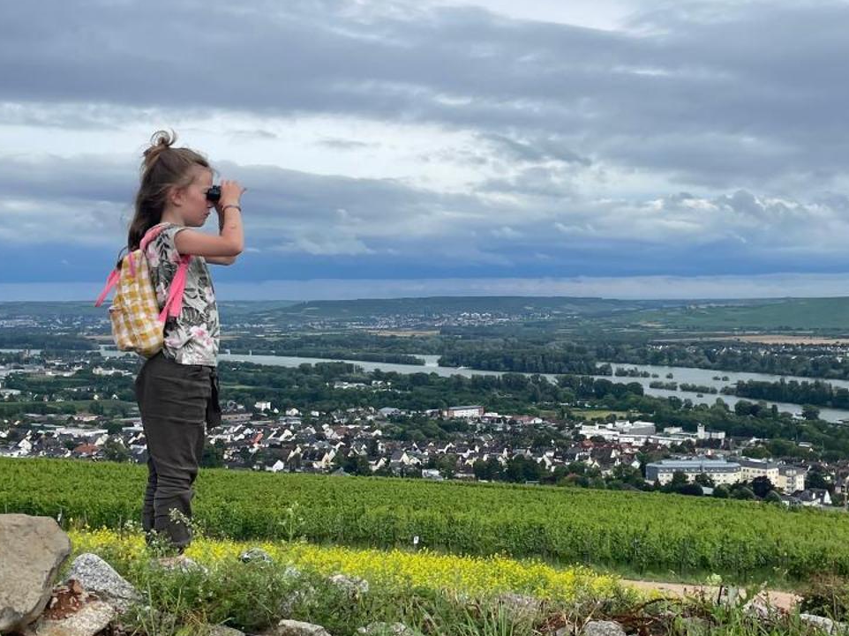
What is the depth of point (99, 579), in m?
4.64
